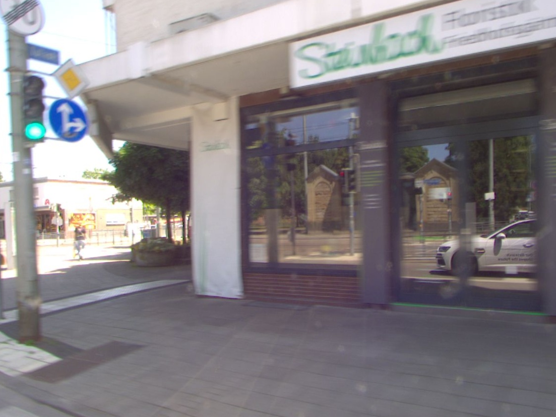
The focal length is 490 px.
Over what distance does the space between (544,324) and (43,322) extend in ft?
22.7

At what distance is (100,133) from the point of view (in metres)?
8.50

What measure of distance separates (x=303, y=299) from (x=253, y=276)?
98cm

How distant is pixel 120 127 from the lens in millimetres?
10497

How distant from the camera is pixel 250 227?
26.7 feet

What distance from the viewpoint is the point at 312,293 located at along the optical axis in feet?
24.4

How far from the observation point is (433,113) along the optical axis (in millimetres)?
8428

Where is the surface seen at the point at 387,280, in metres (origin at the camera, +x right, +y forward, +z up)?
(1.50, 6.64, -0.95)

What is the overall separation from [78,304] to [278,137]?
15.6 feet

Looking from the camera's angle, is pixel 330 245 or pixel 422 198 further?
pixel 422 198

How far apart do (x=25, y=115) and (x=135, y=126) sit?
334cm

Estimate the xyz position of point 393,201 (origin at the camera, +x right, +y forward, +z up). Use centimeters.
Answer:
(159, 671, 9)

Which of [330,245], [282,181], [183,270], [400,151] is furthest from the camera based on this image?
[183,270]

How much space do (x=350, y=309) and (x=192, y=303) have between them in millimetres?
2742

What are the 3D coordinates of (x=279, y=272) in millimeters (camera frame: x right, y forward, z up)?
(18, 7683, -984)

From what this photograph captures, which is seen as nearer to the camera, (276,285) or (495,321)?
(495,321)

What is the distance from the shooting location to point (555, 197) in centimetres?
561

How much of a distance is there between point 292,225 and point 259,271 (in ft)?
3.20

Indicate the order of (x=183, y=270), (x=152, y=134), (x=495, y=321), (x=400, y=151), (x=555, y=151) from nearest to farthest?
(x=555, y=151) < (x=495, y=321) < (x=400, y=151) < (x=152, y=134) < (x=183, y=270)

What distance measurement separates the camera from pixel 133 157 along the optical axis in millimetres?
15068

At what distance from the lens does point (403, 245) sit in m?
6.74

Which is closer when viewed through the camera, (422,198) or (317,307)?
(317,307)

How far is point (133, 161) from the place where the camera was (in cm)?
1529
